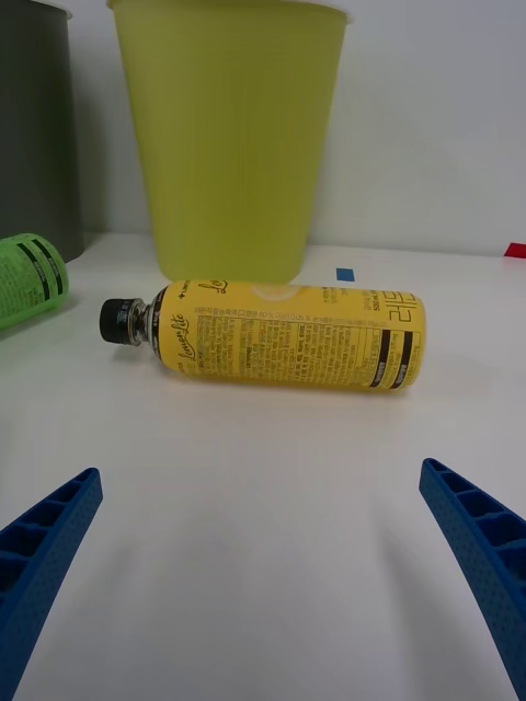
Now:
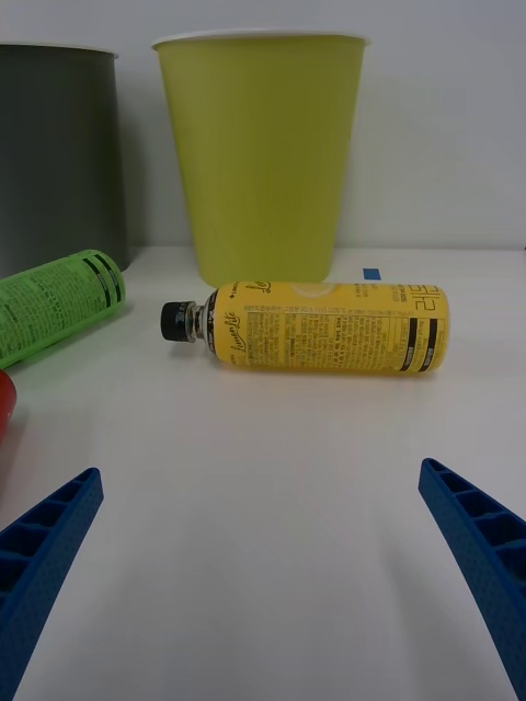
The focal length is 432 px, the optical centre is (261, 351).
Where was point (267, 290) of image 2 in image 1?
[223, 291]
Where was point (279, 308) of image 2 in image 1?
[235, 312]
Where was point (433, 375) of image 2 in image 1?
[405, 392]
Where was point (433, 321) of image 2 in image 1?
[408, 334]
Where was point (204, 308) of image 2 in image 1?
[150, 308]
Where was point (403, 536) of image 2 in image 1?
[363, 595]
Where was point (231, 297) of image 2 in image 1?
[181, 297]
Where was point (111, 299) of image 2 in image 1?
[50, 291]
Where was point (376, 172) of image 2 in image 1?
[354, 166]
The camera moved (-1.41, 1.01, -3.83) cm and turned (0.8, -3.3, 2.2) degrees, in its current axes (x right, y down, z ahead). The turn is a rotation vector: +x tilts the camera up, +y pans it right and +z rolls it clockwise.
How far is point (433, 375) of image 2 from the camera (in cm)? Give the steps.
Same point in image 1: (405, 392)
Lens distortion: small
Corrected for the turn = (405, 392) rotated by (-0.8, 3.3, -2.2) degrees = (435, 393)
Parallax in y = 393 - 375 = 18 px
Pixels from centre = 393 - 351 = 42 px
Depth = (focal length · move down - pixels from centre · move ahead) / parallax = (432 · 1.01 - 42 · (-3.83)) / 18 = (436.32 - (-160.86)) / 18 = 597.18 / 18 = 33.2 cm
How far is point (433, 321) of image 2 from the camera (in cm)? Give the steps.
Same point in image 1: (408, 334)
Lens distortion: small
Corrected for the turn = (408, 334) rotated by (-0.8, 3.3, -2.2) degrees = (436, 334)
Parallax in y = 334 - 321 = 13 px
Pixels from centre = 334 - 351 = -17 px
Depth = (focal length · move down - pixels from centre · move ahead) / parallax = (432 · 1.01 - (-17) · (-3.83)) / 13 = (436.32 - 65.11) / 13 = 371.21 / 13 = 28.6 cm
